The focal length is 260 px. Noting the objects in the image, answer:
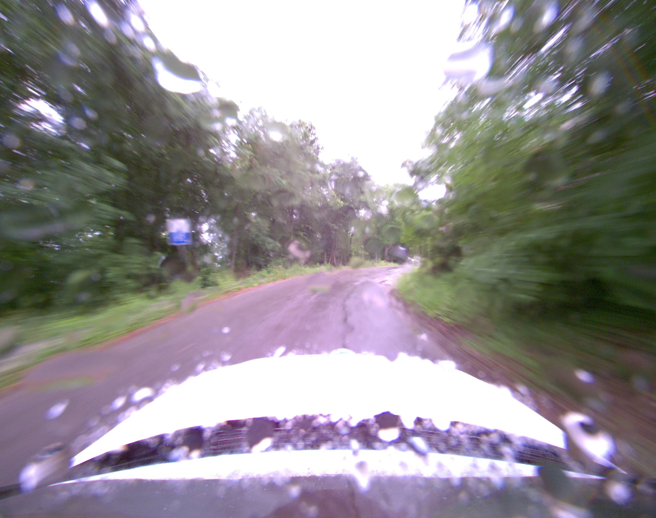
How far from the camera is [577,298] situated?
4.13 m

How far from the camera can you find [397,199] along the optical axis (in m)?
10.5

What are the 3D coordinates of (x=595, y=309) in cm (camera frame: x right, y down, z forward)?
(376, 69, 363)

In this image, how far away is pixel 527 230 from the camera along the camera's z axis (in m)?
3.73

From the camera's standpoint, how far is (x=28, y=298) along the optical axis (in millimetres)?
16328

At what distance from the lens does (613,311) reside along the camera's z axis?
3447mm

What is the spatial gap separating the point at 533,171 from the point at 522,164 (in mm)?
204

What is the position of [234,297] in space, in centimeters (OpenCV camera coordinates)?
(-348, 142, 966)

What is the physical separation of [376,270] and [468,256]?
2347 centimetres

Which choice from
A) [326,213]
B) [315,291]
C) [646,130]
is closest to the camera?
[646,130]

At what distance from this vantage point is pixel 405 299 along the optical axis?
9043 millimetres

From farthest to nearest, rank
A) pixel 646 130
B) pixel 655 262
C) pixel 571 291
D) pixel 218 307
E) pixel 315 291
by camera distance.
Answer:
1. pixel 315 291
2. pixel 218 307
3. pixel 571 291
4. pixel 655 262
5. pixel 646 130

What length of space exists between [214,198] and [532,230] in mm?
18382

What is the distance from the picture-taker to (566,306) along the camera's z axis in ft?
13.6

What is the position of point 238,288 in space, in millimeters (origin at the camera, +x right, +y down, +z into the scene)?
(-4010, 1312, 11631)

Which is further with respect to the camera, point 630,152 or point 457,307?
point 457,307

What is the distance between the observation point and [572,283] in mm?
4556

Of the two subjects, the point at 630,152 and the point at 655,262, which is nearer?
the point at 630,152

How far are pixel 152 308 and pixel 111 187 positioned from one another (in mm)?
4179

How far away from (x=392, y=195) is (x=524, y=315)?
22.4ft

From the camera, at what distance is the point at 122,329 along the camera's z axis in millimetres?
5481

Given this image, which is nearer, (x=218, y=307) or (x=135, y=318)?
(x=135, y=318)

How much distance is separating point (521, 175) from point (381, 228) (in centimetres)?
6003
